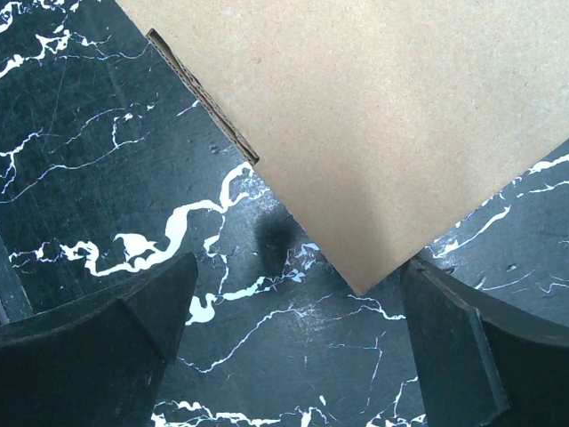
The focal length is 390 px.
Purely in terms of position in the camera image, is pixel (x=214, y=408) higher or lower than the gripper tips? Lower.
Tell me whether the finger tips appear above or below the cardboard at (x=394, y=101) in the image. Below.
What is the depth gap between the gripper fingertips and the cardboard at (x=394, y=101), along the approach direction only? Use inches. 1.1 in.
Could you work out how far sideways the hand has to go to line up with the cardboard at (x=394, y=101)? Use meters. Right 0.034 m.
